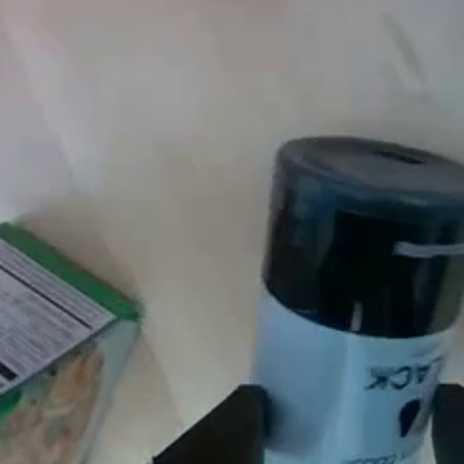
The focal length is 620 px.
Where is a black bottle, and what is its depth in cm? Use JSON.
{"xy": [377, 206], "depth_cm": 8.3}
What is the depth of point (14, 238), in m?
0.137
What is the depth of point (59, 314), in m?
0.126
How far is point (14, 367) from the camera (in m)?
0.112
